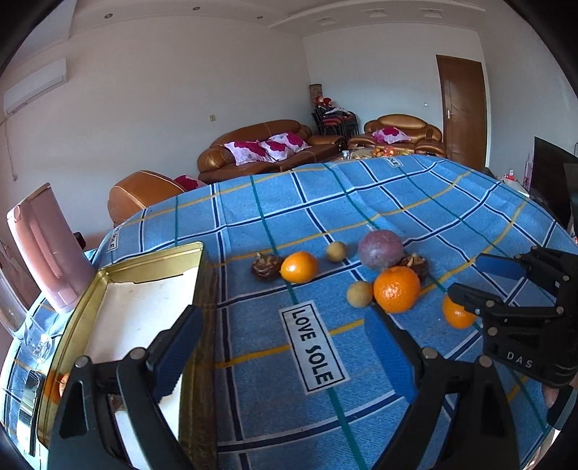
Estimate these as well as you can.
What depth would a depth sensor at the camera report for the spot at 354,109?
11.3 ft
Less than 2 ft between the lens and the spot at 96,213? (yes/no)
no
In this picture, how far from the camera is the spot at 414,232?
0.9 ft
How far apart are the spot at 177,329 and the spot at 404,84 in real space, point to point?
14.5 ft
